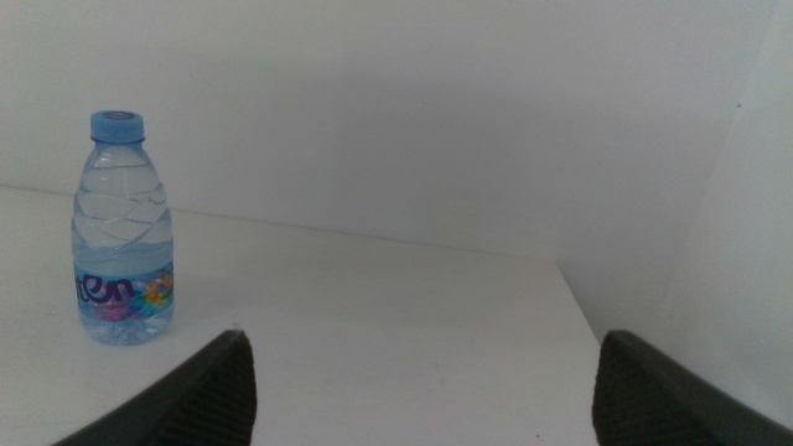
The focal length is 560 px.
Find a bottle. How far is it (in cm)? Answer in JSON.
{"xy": [122, 240], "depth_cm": 38.1}
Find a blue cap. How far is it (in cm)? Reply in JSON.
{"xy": [117, 125], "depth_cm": 36.5}
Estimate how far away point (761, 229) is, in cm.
53.1
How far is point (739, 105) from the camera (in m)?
0.595
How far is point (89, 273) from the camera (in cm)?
38.7
